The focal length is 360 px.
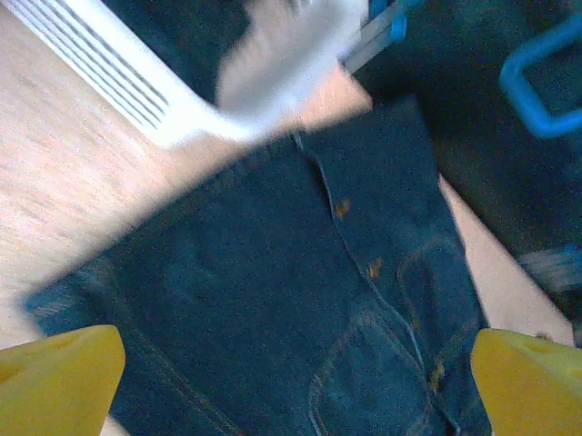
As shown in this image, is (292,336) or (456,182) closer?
(292,336)

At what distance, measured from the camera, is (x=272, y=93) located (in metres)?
0.221

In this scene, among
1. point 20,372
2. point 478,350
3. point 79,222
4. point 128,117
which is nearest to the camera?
point 20,372

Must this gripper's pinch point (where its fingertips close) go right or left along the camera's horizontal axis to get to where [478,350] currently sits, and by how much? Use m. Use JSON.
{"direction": "right", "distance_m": 0.047}

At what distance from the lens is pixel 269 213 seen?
1.013 feet

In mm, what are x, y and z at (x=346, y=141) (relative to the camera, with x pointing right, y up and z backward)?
(65, 89, -412)

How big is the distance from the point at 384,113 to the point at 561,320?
636 mm

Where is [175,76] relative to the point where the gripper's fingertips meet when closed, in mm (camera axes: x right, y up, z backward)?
(-60, 106, -87)

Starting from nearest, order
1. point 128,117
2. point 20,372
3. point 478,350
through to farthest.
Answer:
point 20,372 < point 478,350 < point 128,117

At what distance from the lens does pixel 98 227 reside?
228mm

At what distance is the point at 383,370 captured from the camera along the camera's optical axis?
34.4 centimetres

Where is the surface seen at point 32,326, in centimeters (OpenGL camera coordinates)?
(-14.2, -6.0, -19.2)

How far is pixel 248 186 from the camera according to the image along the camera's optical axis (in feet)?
0.991

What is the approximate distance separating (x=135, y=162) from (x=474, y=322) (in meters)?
0.444

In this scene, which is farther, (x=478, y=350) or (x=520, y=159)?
(x=520, y=159)

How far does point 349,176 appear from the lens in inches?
15.78

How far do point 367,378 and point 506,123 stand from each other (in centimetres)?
37.8

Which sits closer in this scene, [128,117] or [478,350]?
[478,350]

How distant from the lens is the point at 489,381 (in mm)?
86

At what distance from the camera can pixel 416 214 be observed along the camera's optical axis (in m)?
0.450

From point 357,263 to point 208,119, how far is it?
236mm

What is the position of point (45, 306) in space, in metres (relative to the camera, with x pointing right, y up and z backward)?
(-0.139, -0.050, -0.198)

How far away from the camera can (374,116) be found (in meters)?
0.442

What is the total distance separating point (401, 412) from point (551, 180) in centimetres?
40.8

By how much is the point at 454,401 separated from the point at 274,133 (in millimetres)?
355

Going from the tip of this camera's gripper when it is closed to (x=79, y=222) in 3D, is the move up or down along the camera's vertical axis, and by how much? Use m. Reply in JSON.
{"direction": "up", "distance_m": 0.031}

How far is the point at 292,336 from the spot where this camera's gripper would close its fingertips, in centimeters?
20.8
